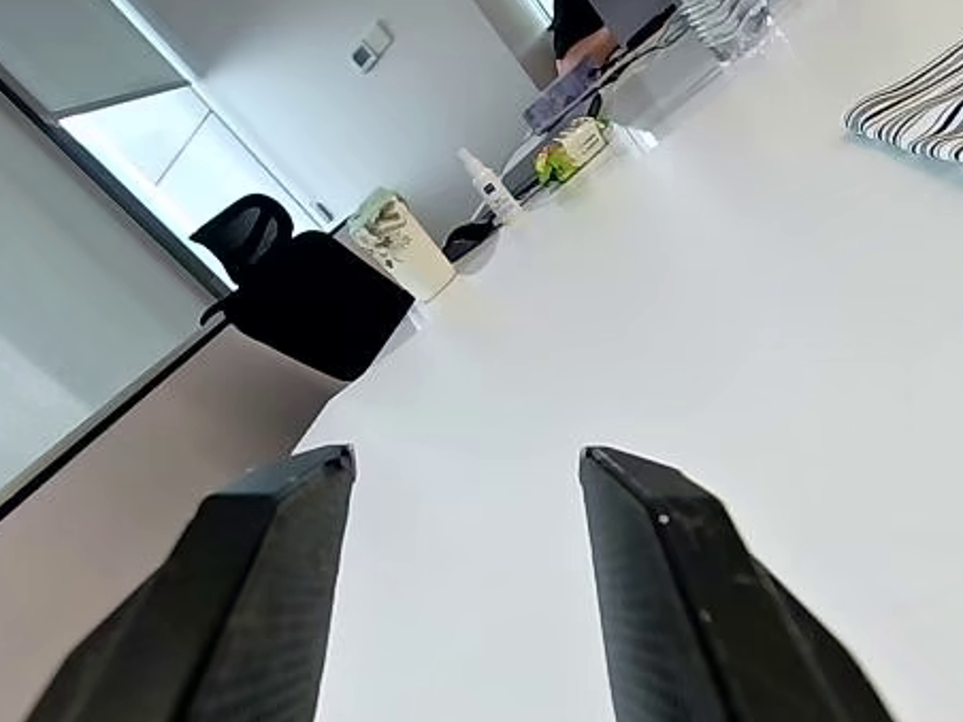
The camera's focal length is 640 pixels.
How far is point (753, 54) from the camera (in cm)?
59.3
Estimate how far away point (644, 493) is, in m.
0.07
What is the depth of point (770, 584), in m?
0.06
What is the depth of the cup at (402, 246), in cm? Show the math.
Real span ≈ 7.9 cm
Opposite edges: (382, 267), (423, 226)
Apparent span = √((423 - 382)² + (267 - 226)²) = 58 px
Distance = focal length · real span / apparent span = 640 · 7.9 / 58 = 87.2 cm
